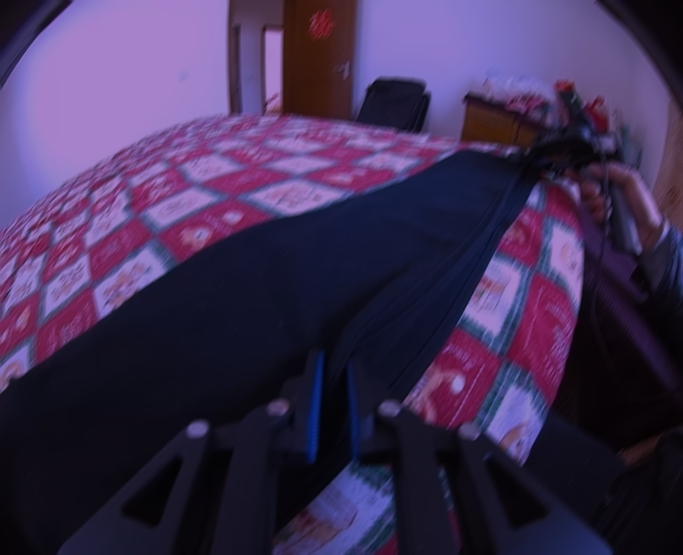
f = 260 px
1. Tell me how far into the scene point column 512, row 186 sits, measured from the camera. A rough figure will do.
Roughly 23cm from the viewpoint.
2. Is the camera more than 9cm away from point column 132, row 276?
yes
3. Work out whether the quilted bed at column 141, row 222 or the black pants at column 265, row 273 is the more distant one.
I'd go with the quilted bed.
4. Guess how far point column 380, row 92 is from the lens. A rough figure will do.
It's about 176cm away.
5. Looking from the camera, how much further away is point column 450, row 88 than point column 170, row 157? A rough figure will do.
100cm more distance.
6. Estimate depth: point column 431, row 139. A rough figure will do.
Looks like 54cm.
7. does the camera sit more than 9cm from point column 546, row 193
yes
